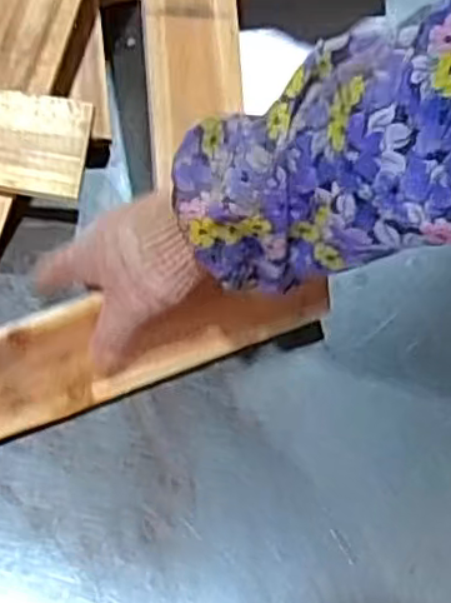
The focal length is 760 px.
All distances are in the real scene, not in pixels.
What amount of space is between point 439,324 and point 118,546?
30.9 cm

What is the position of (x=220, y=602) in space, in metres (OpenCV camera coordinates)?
(-0.002, 0.209, 0.511)

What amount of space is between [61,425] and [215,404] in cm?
11.9

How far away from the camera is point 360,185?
423 mm

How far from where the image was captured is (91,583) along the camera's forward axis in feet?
1.671

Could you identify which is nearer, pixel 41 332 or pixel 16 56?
pixel 41 332

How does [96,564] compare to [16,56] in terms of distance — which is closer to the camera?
[96,564]

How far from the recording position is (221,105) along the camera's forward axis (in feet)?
2.185

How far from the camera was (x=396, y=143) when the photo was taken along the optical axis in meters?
0.409

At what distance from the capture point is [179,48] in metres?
0.664

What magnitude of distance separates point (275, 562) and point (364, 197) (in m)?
0.261

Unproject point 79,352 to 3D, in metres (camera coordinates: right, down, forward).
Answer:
(-0.106, 0.037, 0.544)

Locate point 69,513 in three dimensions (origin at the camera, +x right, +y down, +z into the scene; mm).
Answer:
(-113, 153, 529)

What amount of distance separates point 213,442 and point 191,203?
0.191 m

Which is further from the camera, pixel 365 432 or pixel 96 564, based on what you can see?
pixel 365 432

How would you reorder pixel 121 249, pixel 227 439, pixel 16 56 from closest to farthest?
pixel 121 249 → pixel 227 439 → pixel 16 56

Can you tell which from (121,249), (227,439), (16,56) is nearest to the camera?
(121,249)

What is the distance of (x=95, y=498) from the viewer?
53.7 cm

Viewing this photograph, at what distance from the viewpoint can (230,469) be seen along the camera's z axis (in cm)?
56.2

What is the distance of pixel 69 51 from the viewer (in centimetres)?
66.6

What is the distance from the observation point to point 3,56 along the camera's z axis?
641mm

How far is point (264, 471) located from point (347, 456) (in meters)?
0.064

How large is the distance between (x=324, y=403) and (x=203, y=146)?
0.220 m
